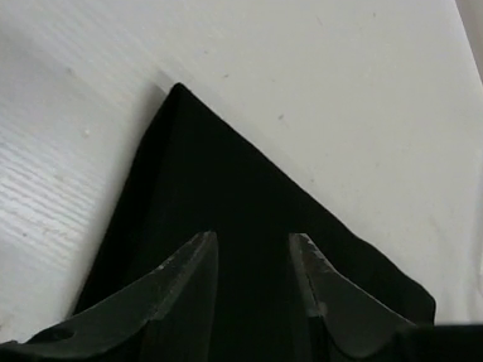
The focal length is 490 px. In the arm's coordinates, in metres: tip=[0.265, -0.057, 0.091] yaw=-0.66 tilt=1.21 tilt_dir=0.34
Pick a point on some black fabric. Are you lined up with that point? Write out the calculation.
Black fabric: pixel (251, 184)
Where the gripper would land if it went straight down: (84, 235)
Gap right in the image ≈ 0.106 m
Gap up in the image ≈ 0.024 m
Image right, in the arm's axes = (cos(yaw), sin(yaw)) = (cos(-0.66), sin(-0.66)) = (0.790, -0.613)
Image up, in the arm's axes = (-sin(yaw), cos(yaw)) = (0.613, 0.790)
Move = gap right * image right + gap up * image up = 0.106 * (0.790, -0.613) + 0.024 * (0.613, 0.790) = (0.098, -0.046) m
New position = tip + move = (0.265, -0.057) + (0.098, -0.046) = (0.363, -0.103) m
Length of the move = sqrt(0.098^2 + (-0.046)^2) = 0.108 m
Lined up (within 0.02 m)? 0.108 >= 0.02, so no
